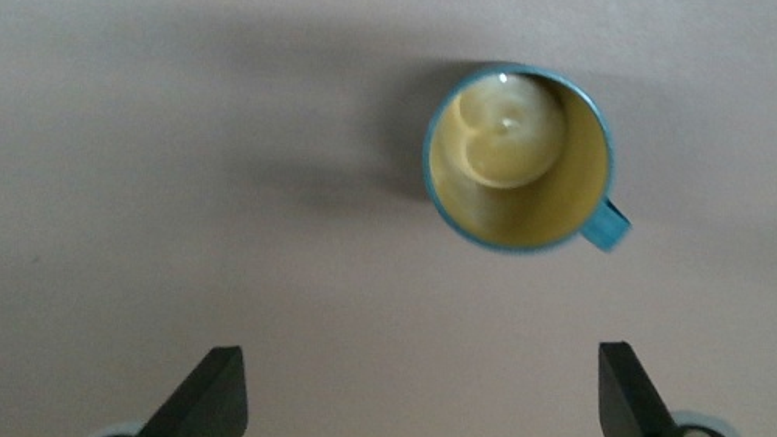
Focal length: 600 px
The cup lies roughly 19.8 centimeters from the fingertips.
